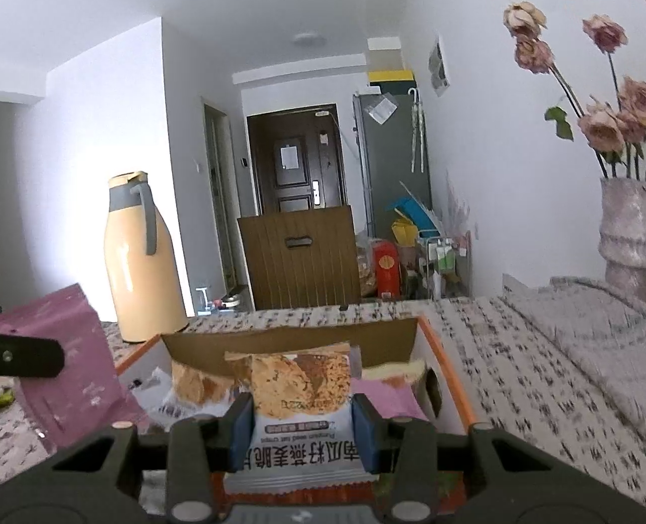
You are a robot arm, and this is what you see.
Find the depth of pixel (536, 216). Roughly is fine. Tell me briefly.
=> Looks like 1.1 meters.
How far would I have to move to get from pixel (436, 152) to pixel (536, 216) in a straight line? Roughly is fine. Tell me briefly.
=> About 1.6 meters, straight-line.
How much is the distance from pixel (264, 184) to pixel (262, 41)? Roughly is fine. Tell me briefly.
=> Estimated: 2.0 meters.
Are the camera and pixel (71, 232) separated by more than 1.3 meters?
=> Yep
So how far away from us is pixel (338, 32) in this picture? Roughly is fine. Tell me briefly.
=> 3.5 meters, roughly.
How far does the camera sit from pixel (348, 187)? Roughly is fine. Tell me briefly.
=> Maybe 4.8 meters.
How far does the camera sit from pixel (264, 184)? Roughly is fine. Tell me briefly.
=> The camera is 4.9 meters from pixel (264, 184).
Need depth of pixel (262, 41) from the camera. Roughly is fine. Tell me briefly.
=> Roughly 3.5 meters from the viewpoint.
